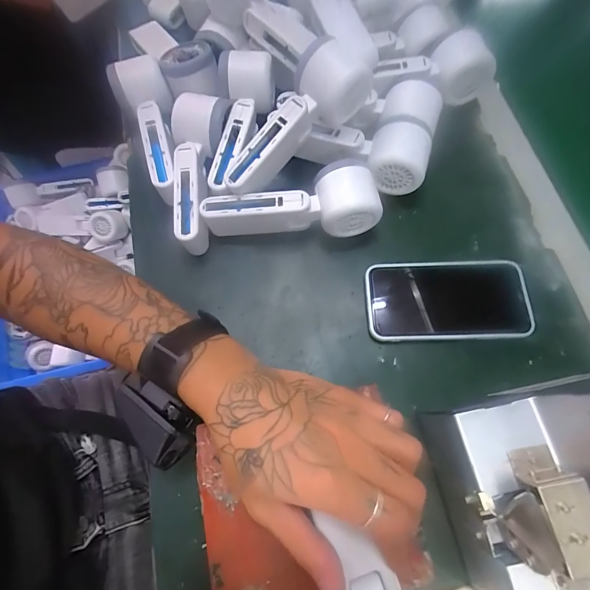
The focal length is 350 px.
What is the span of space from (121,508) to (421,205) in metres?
0.44

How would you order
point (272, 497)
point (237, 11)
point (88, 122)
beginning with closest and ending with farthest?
point (272, 497) → point (237, 11) → point (88, 122)

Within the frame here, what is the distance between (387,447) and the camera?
0.715 feet

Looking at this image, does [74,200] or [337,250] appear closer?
[337,250]

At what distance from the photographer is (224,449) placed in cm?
21.6

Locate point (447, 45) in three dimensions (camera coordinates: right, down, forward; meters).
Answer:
(0.157, -0.258, 0.358)

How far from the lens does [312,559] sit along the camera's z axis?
0.20 metres

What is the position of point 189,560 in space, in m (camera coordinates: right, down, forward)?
(-0.080, 0.202, 0.264)

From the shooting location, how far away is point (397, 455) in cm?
21.7

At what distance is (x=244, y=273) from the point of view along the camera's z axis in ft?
1.12

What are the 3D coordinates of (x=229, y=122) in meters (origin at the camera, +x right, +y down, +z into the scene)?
(-0.065, -0.169, 0.340)

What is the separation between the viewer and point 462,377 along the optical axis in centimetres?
30.8

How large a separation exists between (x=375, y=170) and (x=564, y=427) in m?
0.25

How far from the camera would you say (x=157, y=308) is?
0.862 feet

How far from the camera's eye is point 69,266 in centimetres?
27.2

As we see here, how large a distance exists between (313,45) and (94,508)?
1.641 ft

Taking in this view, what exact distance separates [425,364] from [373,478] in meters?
0.14

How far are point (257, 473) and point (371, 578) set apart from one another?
0.10m

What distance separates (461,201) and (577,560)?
301mm

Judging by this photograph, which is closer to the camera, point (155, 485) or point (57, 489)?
point (155, 485)

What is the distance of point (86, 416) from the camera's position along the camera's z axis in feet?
1.29

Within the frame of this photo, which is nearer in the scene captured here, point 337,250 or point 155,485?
point 155,485

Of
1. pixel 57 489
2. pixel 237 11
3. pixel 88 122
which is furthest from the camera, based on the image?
pixel 88 122
